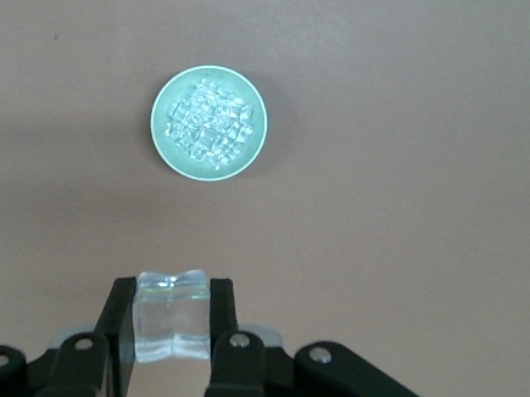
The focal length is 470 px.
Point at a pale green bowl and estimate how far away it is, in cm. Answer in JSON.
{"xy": [161, 144], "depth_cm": 56.8}
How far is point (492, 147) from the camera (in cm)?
59.6
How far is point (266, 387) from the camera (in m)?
0.103
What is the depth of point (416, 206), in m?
0.607
